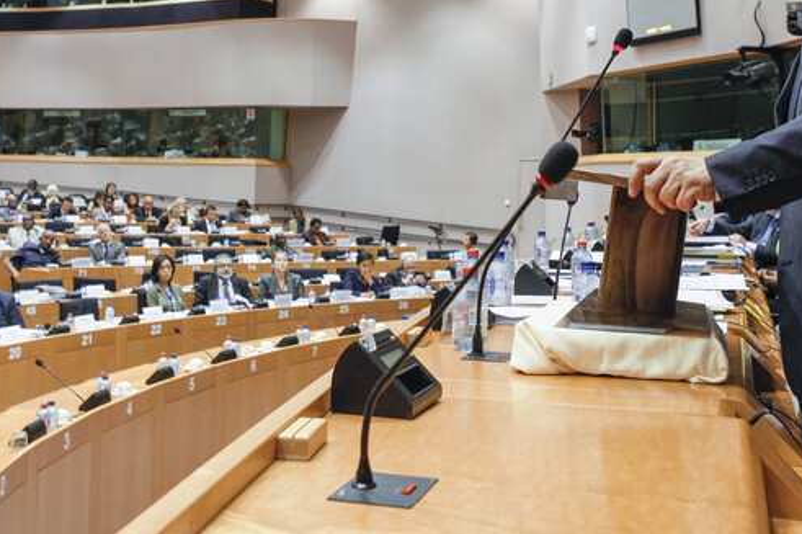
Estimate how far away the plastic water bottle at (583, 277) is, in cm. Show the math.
Endpoints: (580, 259), (580, 300)
Real size ≈ 14.0 cm
Apparent size = 300 − 259 = 41 px
Focal length ≈ 850 px
Distance from the camera = focal length × real size ÷ apparent size = 850 × 14.0 ÷ 41 = 290.2 cm
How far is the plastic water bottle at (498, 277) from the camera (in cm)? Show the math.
Endpoints: (502, 248), (499, 307)
Real size ≈ 23.4 cm
Apparent size = √((502 − 499)² + (307 − 248)²) = 59 px
Distance from the camera = focal length × real size ÷ apparent size = 850 × 23.4 ÷ 59 = 337.1 cm
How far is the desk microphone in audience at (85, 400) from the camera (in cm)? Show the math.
Endpoints: (34, 365), (111, 399)
Real size ≈ 36.5 cm
Apparent size = √((111 − 34)² + (399 − 365)²) = 84 px
Distance from the camera = focal length × real size ÷ apparent size = 850 × 36.5 ÷ 84 = 369.3 cm
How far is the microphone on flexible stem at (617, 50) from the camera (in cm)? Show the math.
Endpoints: (629, 28), (567, 142)
Real size ≈ 32.9 cm
Apparent size = √((629 − 567)² + (142 − 28)²) = 130 px
Distance from the camera = focal length × real size ÷ apparent size = 850 × 32.9 ÷ 130 = 215.1 cm
